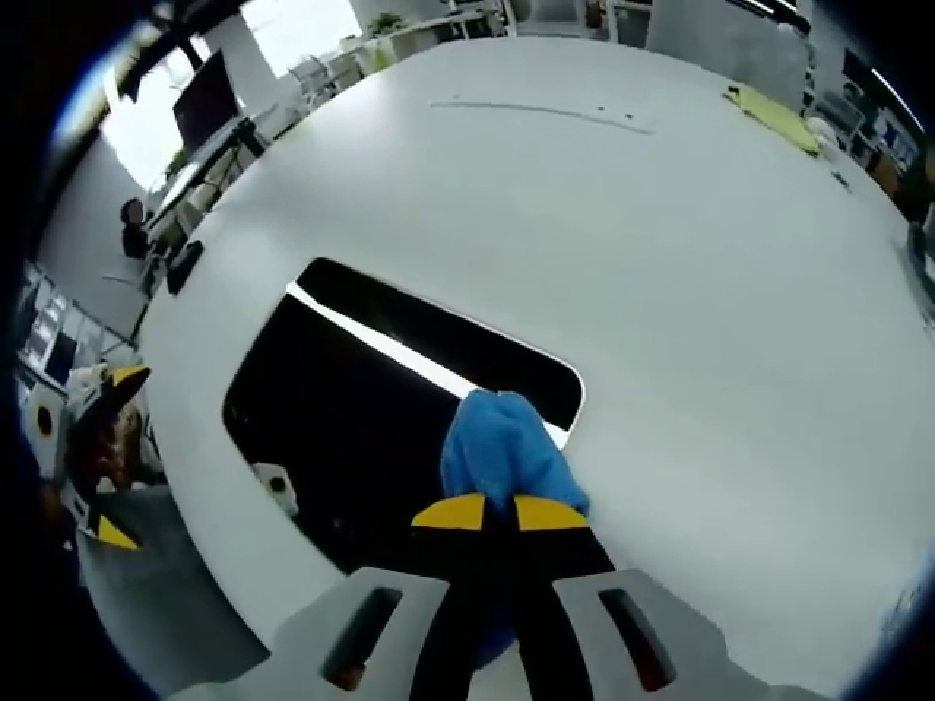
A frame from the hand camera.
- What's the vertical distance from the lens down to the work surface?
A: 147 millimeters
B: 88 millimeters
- A
